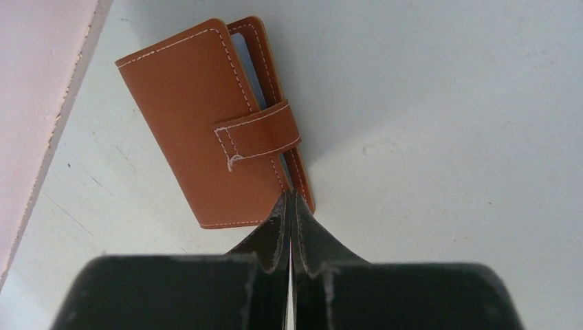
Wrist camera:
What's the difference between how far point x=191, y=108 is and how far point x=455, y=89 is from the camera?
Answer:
2.6 cm
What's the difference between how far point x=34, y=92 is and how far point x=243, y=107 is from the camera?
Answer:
10.0 cm
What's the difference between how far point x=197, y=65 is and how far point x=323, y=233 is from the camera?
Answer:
3.8 cm
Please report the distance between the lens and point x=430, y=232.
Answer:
14.3 cm
